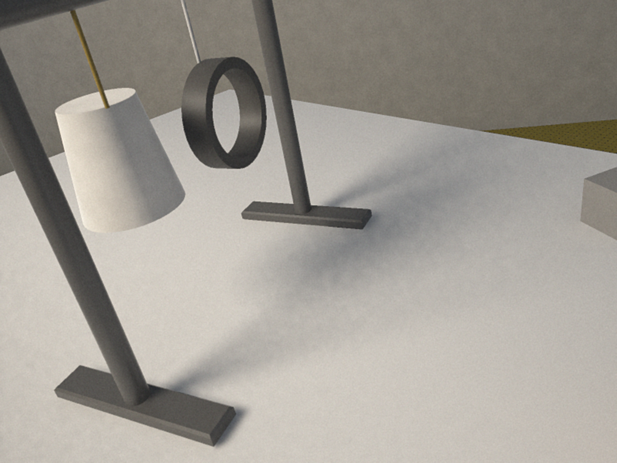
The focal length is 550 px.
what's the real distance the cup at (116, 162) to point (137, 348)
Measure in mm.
190 millimetres
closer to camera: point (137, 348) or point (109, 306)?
point (109, 306)
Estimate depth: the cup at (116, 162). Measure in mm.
386 millimetres
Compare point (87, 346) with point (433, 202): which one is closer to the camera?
point (87, 346)
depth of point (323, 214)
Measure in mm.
630 millimetres
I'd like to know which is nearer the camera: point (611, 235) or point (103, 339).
point (103, 339)
